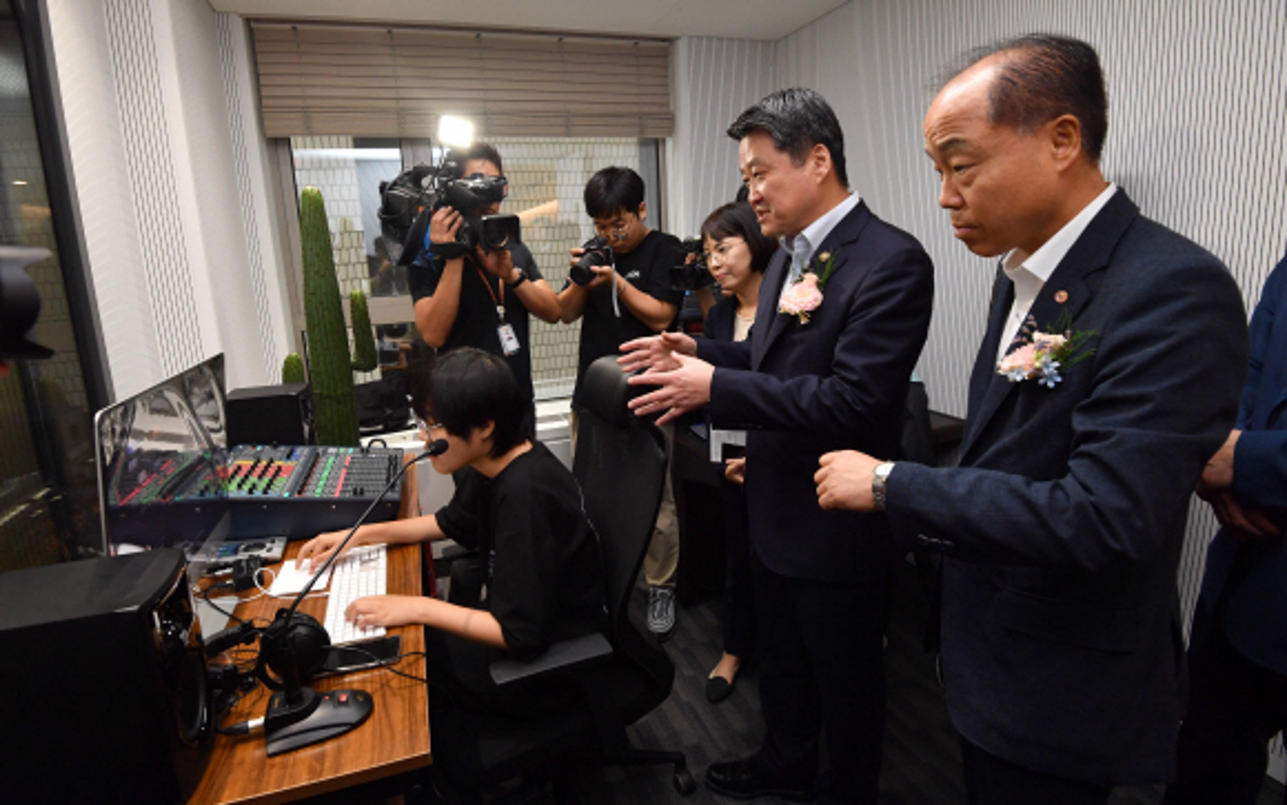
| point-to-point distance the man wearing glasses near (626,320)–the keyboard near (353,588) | 1.40 m |
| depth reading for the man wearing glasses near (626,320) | 2.77 m |
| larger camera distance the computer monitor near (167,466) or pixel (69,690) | the computer monitor near (167,466) |
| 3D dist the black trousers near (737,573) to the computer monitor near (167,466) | 1.55 m |
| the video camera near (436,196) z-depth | 2.39 m |
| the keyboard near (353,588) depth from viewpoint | 1.65 m |
